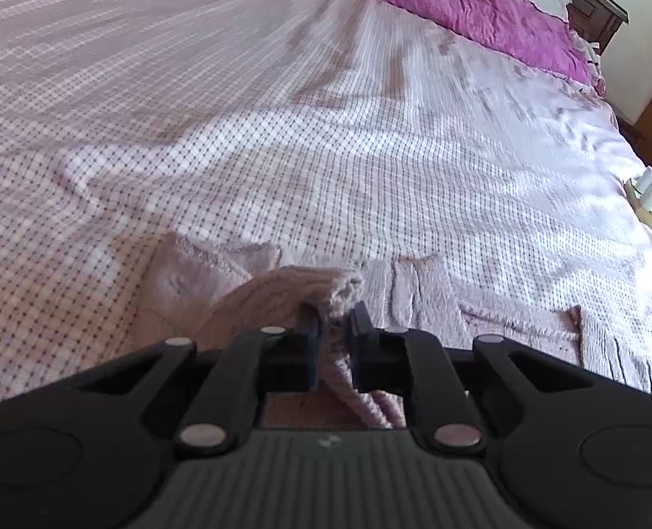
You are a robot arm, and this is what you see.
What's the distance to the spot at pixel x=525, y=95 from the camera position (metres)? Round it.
1.00 metres.

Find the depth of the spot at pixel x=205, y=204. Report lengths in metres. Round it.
0.28 metres.

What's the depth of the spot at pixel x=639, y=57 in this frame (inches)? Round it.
70 inches.

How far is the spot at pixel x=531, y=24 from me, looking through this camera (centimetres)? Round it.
143 centimetres.

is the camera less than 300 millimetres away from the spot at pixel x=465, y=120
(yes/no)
No.

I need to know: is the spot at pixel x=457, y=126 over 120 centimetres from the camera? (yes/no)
No.

